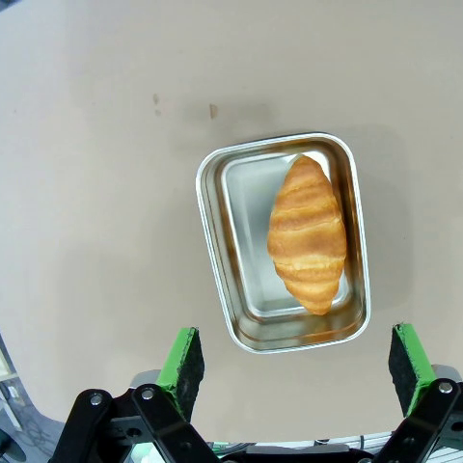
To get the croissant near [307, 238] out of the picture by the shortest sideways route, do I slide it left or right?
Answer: Right
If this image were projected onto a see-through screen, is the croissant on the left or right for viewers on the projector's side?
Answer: Right
